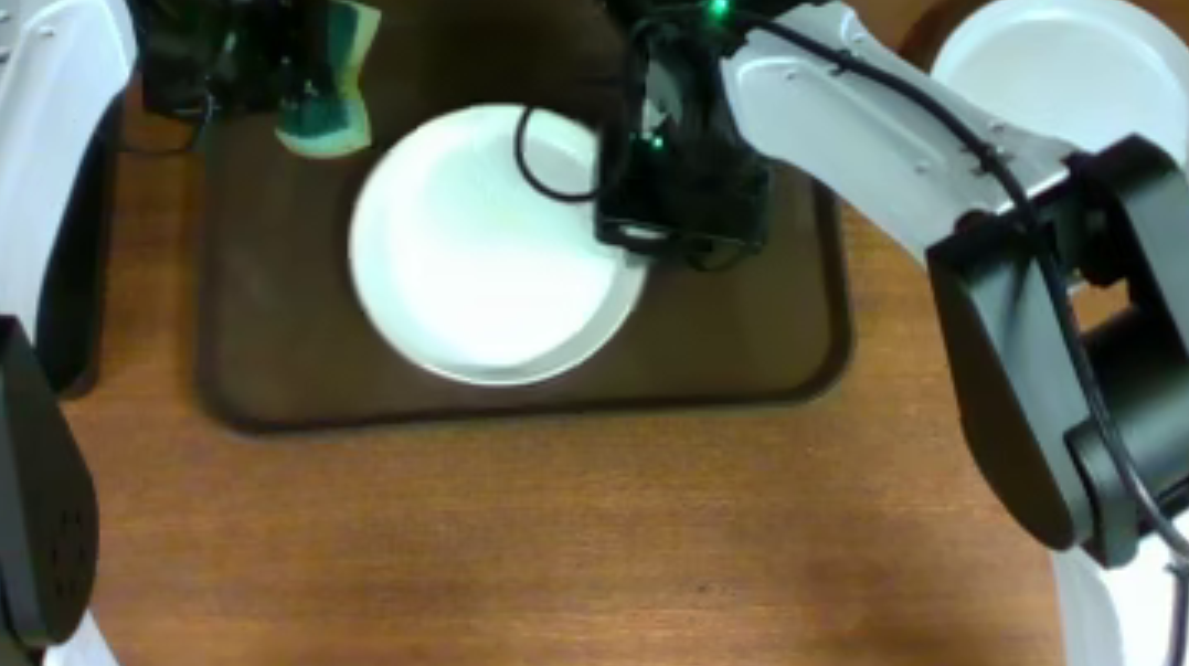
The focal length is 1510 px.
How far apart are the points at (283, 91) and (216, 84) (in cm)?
3.3
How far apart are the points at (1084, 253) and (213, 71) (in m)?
0.420
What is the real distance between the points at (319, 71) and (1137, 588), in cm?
44.8
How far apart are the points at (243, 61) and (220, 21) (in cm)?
3.1
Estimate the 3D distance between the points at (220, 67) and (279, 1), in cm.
5.2
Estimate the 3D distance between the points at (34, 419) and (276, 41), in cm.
32.7
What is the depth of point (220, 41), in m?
0.736
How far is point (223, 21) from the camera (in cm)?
73.6
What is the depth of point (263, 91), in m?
0.771
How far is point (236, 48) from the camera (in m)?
0.749
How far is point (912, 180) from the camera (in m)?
0.571
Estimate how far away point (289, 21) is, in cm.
77.1
